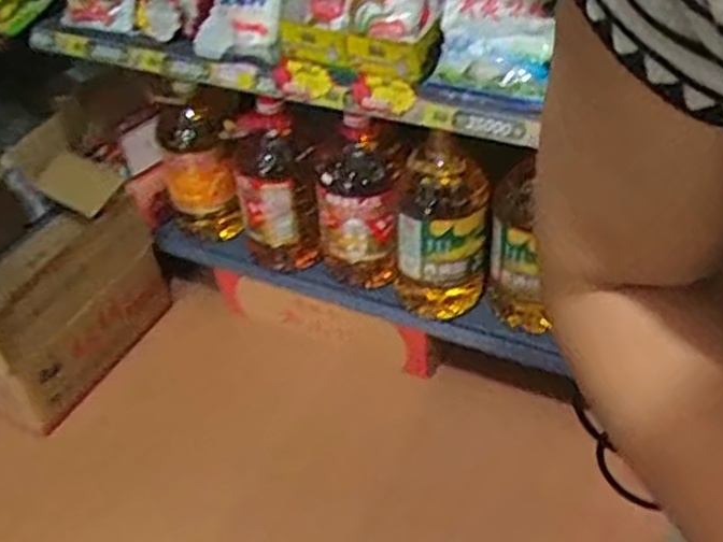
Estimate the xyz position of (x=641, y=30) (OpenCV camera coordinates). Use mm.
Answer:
(83, -72, 237)

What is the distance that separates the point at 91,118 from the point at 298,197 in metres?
0.457

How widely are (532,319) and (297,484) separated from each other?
51.9 centimetres

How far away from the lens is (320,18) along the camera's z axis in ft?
4.066

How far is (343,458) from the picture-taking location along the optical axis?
1439 millimetres

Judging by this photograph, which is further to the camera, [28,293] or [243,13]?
[28,293]

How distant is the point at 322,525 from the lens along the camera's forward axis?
4.587 ft

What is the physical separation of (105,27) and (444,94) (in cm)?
64.6

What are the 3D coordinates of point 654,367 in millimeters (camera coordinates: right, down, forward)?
(123, 40, 334)

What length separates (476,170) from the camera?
1.213 metres

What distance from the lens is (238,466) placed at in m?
1.498

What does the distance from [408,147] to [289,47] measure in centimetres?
24.4

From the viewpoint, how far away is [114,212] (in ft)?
4.970

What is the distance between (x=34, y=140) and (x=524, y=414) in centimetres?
109.2

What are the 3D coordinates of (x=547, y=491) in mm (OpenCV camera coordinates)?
(305, 364, 1311)

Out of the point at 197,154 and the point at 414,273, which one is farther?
the point at 197,154

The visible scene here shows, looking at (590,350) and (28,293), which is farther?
(28,293)

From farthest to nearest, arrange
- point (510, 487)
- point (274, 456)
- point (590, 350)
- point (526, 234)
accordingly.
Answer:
point (274, 456) → point (510, 487) → point (526, 234) → point (590, 350)

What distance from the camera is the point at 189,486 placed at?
1490 mm

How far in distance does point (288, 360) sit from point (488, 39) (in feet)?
2.393

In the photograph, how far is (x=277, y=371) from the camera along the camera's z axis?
153.5 centimetres

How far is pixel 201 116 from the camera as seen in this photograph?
153.8cm

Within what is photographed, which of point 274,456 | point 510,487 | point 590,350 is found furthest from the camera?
point 274,456
